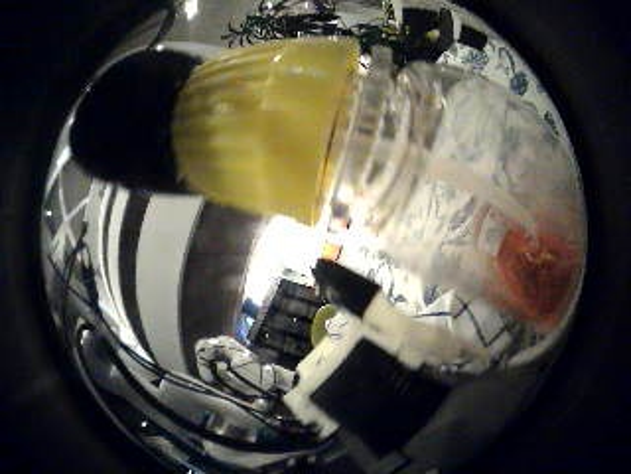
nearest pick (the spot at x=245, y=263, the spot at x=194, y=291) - the spot at x=194, y=291
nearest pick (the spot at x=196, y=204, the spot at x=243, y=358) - the spot at x=243, y=358
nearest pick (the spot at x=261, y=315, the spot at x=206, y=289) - the spot at x=206, y=289
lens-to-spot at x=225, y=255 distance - 2.24 m
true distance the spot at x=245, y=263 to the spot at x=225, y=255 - 0.71 m
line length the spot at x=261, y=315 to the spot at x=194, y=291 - 1.86 m
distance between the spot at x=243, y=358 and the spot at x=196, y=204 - 1.79 m
